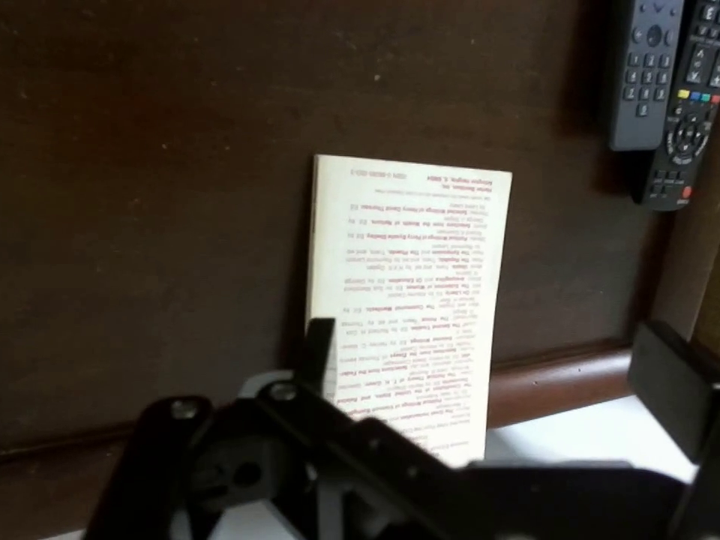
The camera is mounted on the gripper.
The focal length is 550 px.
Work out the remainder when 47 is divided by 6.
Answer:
The remainder is 5, since 6 times 7 is 42.
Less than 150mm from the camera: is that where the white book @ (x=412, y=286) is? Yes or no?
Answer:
No
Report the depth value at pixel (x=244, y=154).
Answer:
It's about 269mm away.
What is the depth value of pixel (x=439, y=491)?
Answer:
It's about 79mm away.
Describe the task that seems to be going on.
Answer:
The gripper seems to be reaching for a book on a dark wooden surface.
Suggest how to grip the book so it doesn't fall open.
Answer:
Pinch it firmly across its thickness
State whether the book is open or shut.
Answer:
Shut
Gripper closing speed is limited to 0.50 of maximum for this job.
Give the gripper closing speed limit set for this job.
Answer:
0.50 of maximum
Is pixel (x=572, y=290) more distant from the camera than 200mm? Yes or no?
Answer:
Yes
